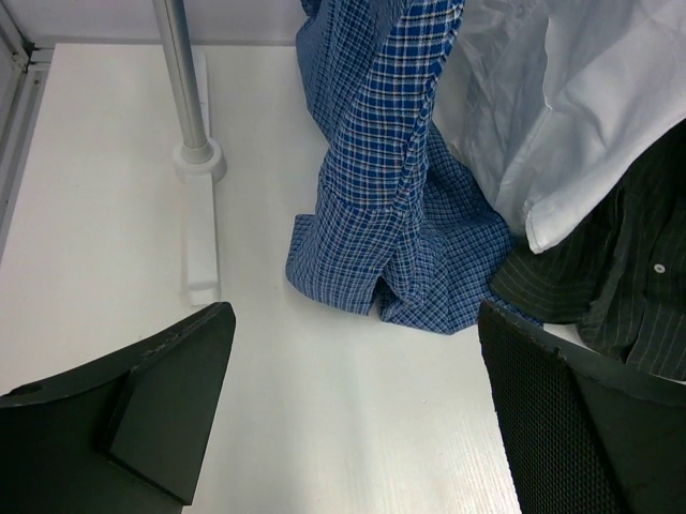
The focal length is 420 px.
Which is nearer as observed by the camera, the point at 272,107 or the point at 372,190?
the point at 372,190

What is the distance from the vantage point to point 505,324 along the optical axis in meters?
0.121

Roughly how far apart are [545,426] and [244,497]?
1.056ft

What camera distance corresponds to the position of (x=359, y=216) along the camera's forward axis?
0.232 meters

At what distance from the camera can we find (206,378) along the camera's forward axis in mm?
123

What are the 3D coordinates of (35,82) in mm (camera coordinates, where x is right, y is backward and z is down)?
(-413, -546, -231)

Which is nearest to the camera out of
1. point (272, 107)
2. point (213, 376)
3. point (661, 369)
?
point (213, 376)

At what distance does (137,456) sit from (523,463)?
93 millimetres

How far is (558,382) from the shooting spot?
0.089 metres

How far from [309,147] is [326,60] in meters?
0.108

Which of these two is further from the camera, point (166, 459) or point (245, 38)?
point (245, 38)

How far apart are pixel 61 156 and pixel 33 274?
154 millimetres

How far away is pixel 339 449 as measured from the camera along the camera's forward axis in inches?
14.55

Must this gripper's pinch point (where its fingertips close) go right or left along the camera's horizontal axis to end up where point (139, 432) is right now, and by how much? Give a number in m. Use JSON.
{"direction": "left", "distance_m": 0.045}

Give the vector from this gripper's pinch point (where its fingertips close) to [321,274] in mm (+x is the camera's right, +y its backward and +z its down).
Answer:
(-21, -156, -7)

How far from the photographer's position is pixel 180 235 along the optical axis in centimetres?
45.3

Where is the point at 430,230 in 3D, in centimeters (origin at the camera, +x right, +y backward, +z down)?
(8.2, -41.9, -2.7)

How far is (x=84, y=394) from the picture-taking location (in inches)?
2.76

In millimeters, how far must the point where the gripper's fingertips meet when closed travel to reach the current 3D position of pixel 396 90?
93

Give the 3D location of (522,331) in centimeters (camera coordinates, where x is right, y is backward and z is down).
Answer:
(4.6, -11.1, 2.0)

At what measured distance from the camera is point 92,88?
541 mm

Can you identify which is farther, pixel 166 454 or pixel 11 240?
pixel 11 240

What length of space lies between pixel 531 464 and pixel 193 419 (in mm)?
89

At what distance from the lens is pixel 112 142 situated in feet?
1.646

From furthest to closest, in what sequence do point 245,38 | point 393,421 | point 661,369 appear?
point 245,38
point 661,369
point 393,421

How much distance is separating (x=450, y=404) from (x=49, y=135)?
54.7 cm

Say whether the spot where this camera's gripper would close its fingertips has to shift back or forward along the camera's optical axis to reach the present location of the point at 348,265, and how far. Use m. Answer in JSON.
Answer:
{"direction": "forward", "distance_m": 0.132}
